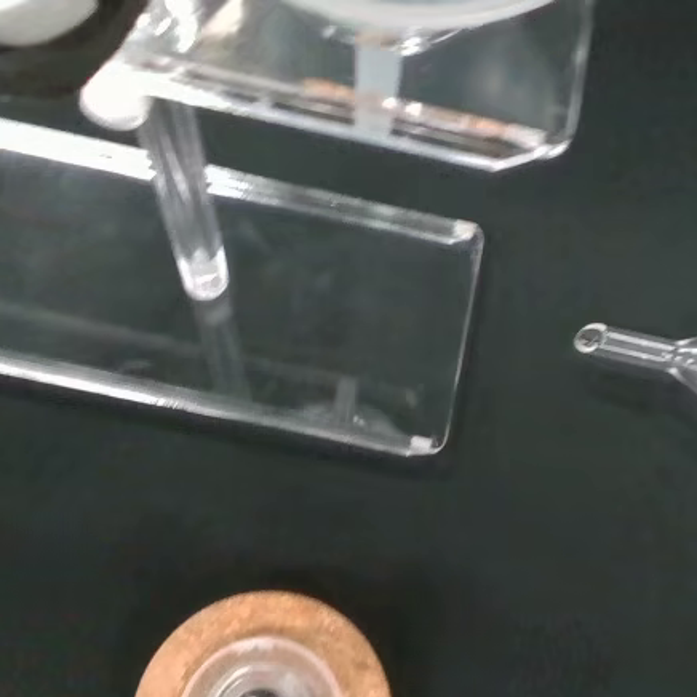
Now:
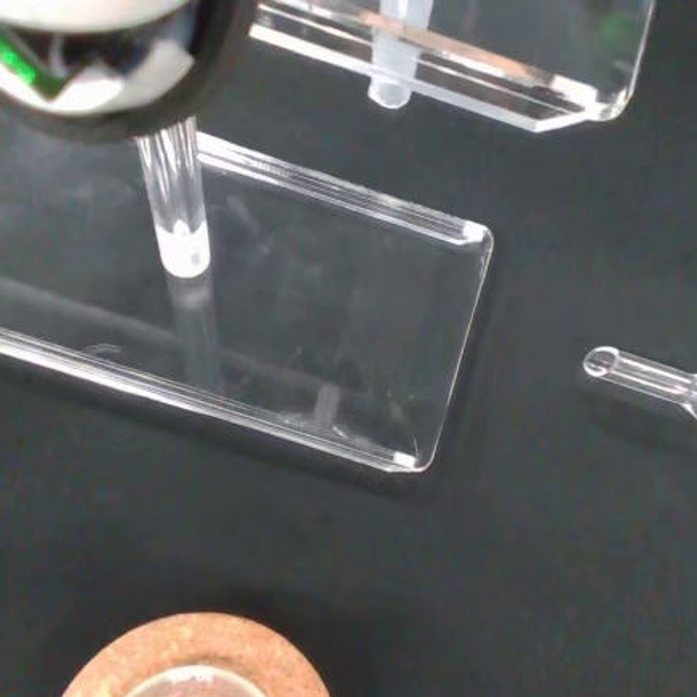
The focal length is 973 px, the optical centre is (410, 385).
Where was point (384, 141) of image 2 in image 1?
[375, 152]
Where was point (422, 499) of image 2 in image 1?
[440, 475]
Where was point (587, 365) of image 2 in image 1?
[578, 342]
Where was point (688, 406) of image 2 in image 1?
[673, 371]
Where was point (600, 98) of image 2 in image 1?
[545, 139]
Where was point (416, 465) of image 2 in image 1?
[432, 447]
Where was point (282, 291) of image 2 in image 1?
[296, 301]
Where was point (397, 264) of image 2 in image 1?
[397, 265]
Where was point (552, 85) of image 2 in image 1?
[505, 132]
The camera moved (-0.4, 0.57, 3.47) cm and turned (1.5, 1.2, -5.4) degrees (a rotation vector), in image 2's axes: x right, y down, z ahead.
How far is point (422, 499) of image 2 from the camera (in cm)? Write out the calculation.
Match in image 1: (440, 475)
Lens distortion: small
Corrected for the turn = (440, 475) rotated by (-1.5, -1.2, 5.4) degrees = (410, 502)
Disparity in x = 410 - 422 = -12 px
Pixels from centre = 410 - 410 = 0 px
Depth = (focal length × move right - pixels from centre × move ahead) / disparity = (973 × (-0.4) - 0 × 3.47) / (-12) = (-389.2 - 0) / (-12) = -389.2 / (-12) = 32.4 cm
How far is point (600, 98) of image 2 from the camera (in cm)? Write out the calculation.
Match in image 1: (545, 139)
Lens distortion: small
Corrected for the turn = (545, 139) rotated by (-1.5, -1.2, 5.4) degrees = (545, 179)
Disparity in y = 179 - 98 = 81 px
Pixels from centre = 179 - 385 = -206 px
Depth = (focal length × move down - pixels from centre × move ahead) / disparity = (973 × 0.57 - (-206) × 3.47) / 81 = (554.61 - (-714.82)) / 81 = 1269.43 / 81 = 15.7 cm
